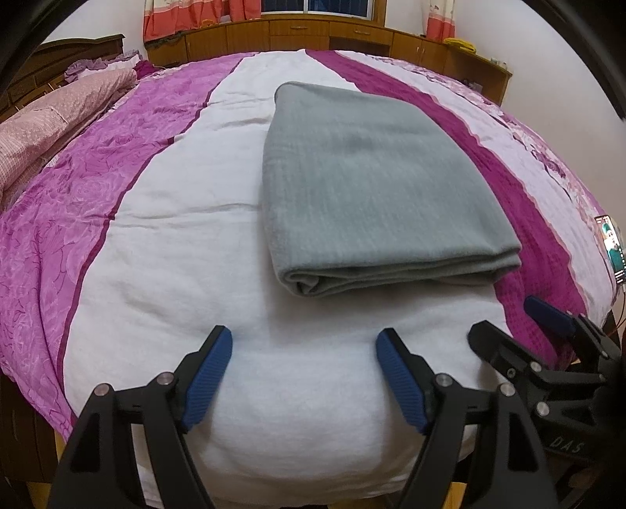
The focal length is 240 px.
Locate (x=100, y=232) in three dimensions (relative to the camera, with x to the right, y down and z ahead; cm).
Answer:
(-16.2, -2.8, 13.9)

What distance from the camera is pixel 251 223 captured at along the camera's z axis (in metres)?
0.140

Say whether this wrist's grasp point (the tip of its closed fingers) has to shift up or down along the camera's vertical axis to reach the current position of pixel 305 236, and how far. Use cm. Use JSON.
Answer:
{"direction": "up", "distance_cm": 4.8}

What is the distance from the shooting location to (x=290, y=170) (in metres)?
0.126

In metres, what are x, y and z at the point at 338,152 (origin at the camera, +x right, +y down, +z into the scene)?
(0.023, -0.075, 0.141)

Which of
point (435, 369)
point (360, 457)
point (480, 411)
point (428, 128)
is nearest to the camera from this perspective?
point (480, 411)

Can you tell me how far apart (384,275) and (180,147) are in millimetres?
250

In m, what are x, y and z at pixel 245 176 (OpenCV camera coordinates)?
(-0.044, -0.071, 0.174)

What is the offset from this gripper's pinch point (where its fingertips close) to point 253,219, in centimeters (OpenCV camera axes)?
(-3.0, -6.4, 1.2)

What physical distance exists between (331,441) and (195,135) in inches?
12.43

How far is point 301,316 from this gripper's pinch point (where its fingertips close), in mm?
22

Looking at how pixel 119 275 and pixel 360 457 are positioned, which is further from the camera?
pixel 119 275

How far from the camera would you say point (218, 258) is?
0.125 m

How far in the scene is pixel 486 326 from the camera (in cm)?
9.7

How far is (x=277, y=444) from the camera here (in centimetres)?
7.9

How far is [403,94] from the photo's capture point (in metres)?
0.357

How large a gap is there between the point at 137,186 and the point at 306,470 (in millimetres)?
246

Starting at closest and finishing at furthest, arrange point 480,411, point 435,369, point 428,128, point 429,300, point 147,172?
point 480,411
point 435,369
point 429,300
point 428,128
point 147,172

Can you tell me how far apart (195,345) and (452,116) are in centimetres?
50.3

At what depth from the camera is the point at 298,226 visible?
0.105 m

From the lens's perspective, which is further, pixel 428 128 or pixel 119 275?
pixel 428 128

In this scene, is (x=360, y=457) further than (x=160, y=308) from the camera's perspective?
No

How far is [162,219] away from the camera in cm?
14.6

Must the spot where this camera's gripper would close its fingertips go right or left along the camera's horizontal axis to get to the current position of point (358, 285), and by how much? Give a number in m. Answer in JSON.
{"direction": "right", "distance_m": 0.027}

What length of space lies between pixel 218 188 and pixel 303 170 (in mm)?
74

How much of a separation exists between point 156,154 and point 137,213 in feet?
0.386

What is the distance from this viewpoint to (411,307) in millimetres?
115
